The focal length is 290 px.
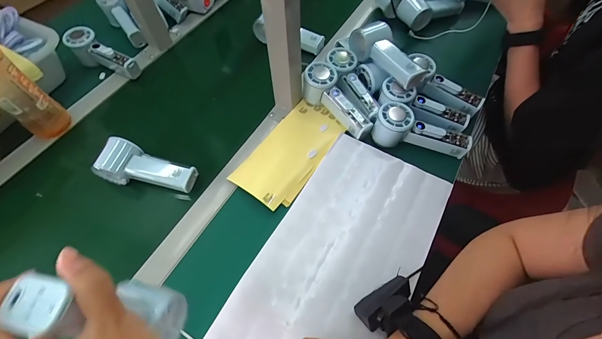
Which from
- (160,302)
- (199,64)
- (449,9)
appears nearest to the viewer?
(160,302)

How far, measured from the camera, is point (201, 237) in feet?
1.369

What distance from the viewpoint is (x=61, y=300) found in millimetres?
177

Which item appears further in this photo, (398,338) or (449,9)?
(449,9)

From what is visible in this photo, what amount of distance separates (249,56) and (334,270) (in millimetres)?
667

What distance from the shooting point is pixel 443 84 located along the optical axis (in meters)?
0.521

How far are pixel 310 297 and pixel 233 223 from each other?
0.151 meters

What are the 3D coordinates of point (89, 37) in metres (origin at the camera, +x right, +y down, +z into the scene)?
(-0.422, -0.263, 0.577)

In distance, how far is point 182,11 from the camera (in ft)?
2.188

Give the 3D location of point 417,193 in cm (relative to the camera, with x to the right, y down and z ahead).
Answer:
(17.9, 3.6, 44.5)

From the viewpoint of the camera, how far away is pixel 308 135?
0.496 m

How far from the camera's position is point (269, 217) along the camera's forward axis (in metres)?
0.432

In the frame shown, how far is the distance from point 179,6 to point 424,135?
23.33 inches

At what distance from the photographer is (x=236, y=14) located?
0.731 m

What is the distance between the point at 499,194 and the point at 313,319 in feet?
2.106

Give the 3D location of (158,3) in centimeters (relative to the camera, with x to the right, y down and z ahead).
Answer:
(-32.4, -37.6, 65.7)

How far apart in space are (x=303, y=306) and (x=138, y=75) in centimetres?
54.8

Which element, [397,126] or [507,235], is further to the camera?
[397,126]

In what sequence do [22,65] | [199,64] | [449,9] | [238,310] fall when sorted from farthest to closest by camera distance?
[199,64], [449,9], [22,65], [238,310]

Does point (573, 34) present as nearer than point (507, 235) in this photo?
No

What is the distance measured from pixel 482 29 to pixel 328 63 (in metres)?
0.388

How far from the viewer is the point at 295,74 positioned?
0.499 metres

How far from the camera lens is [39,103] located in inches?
18.62
